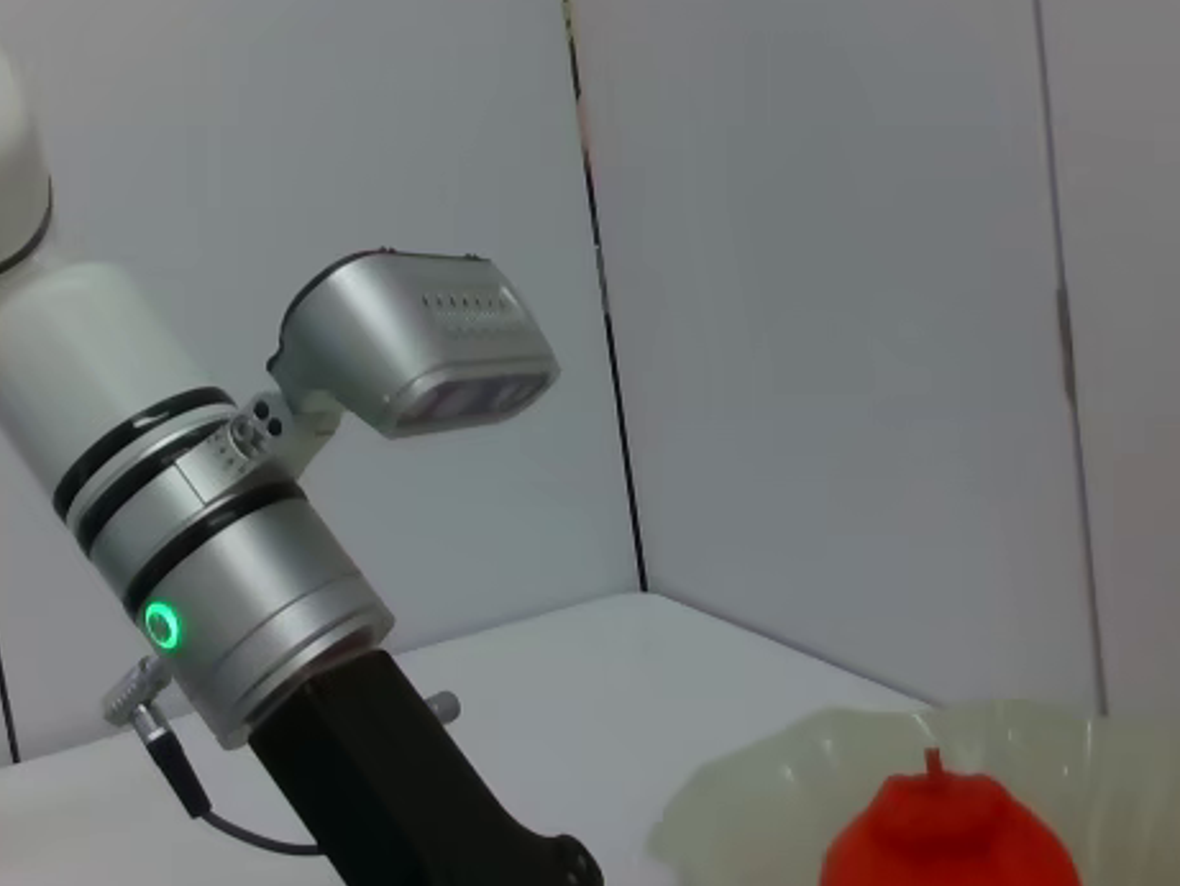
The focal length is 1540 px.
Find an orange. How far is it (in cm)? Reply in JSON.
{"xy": [948, 869], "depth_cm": 49.9}
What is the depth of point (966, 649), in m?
0.74
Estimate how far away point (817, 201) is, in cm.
78.3
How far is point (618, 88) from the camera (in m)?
0.94
